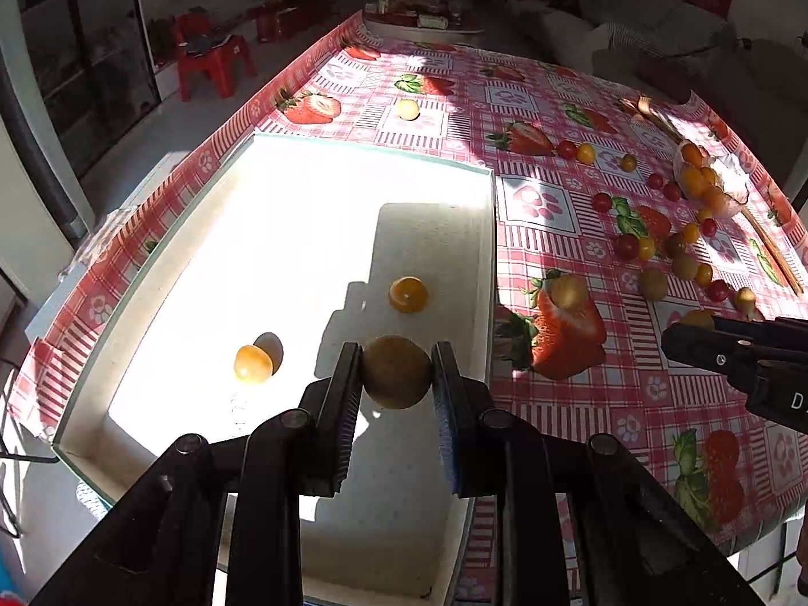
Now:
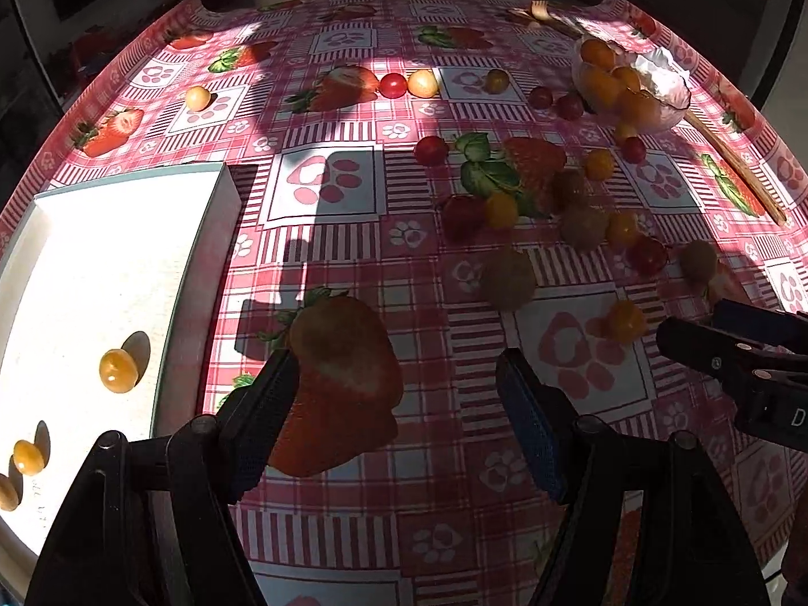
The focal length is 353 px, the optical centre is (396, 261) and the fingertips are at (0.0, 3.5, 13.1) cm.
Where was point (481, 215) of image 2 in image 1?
[636, 249]
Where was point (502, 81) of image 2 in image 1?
[632, 165]
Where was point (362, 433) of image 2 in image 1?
[589, 356]
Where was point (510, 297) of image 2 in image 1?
[655, 296]
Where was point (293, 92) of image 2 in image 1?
[490, 132]
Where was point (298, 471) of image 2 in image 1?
[555, 376]
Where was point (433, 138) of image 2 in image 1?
[603, 195]
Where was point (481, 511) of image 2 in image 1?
[648, 410]
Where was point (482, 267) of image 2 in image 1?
[636, 278]
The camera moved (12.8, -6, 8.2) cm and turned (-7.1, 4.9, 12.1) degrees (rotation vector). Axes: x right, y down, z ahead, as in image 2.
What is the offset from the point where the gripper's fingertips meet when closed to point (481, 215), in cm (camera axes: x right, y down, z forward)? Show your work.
Match in image 1: (636, 249)
Lens distortion: too large to triangulate
Estimated depth ≈ 17.3 cm
Right of the camera = (x - centre x) · depth / focal length = (481 - 396) · 17.3 / 353 = 4.2 cm
Down from the camera = (y - centre y) · depth / focal length = (215 - 261) · 17.3 / 353 = -2.3 cm
From the fingertips = (right, down, depth) - fingertips = (4.2, -2.3, 17.3) - (0.0, 3.5, 13.1) = (4.2, -5.8, 4.2) cm
Is that point where the fingertips would close? no
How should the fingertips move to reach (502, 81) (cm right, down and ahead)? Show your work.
Match in image 1: (632, 165)
Lens distortion: too large to triangulate
Estimated depth ≈ 25.8 cm
Right of the camera ≈ 8.9 cm
Down from the camera ≈ -15.0 cm
From the fingertips = (right, down, depth) - fingertips = (8.9, -15.0, 25.8) - (0.0, 3.5, 13.1) = (8.9, -18.5, 12.7) cm
Is that point where the fingertips would close? no
